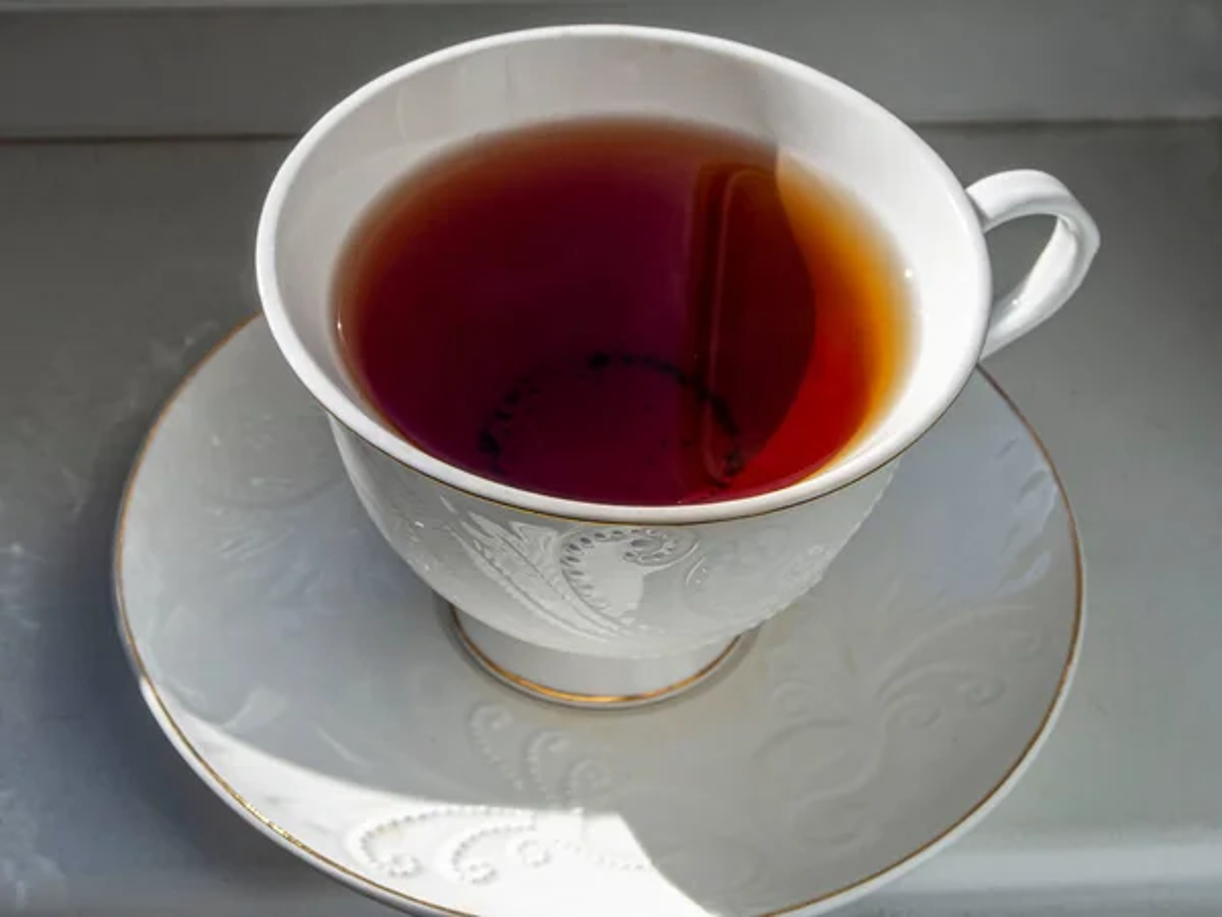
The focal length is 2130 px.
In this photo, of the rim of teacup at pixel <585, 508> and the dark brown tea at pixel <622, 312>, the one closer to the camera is the rim of teacup.
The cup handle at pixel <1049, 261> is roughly 0.02m across.
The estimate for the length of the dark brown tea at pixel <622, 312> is 0.09m.
